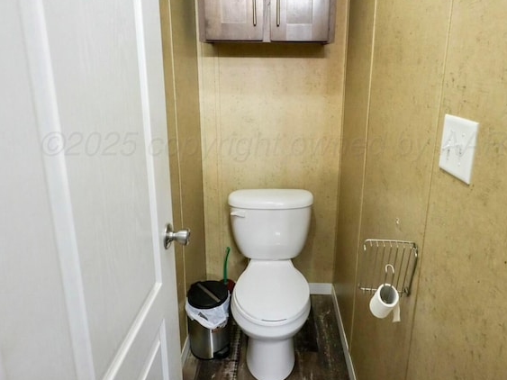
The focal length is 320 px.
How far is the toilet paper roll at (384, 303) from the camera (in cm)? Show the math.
Edges: (383, 283), (383, 319)
Real size ≈ 9.4 cm
Size in pixels = 319 - 283 = 36 px
Depth = focal length * real size / size in pixels = 320 * 9.4 / 36 = 83.6 cm
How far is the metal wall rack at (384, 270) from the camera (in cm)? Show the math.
Edges: (358, 268), (416, 267)
Real size ≈ 17.6 cm
Size in pixels = sqrt((416 - 358)^2 + (268 - 267)^2) = 58 px
Depth = focal length * real size / size in pixels = 320 * 17.6 / 58 = 97.1 cm
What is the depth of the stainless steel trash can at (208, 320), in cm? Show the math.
Edges: (208, 279), (207, 360)
Real size ≈ 39.8 cm
Size in pixels = sqrt((208 - 207)^2 + (360 - 279)^2) = 81 px
Depth = focal length * real size / size in pixels = 320 * 39.8 / 81 = 157.2 cm
